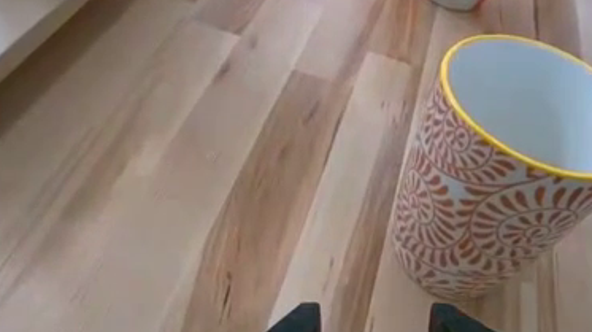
Input: If the robot's leftward approach in the camera view was meant to end in line with the patterned mug seen at (562, 131), which error did it make, stopped short or overshot?
(a) stopped short
(b) overshot
Output: (b) overshot
Input: Does the right half of the photo contain more or less of the patterned mug seen at (562, 131) than the left half?
(a) more
(b) less
Output: (a) more
